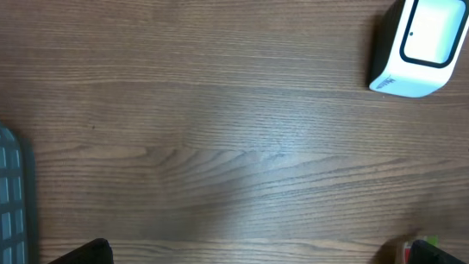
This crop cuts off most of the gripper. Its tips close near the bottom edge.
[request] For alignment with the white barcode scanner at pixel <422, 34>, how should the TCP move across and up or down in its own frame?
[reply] 20 cm to the right and 6 cm up
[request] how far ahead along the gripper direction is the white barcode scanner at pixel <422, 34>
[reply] 30 cm
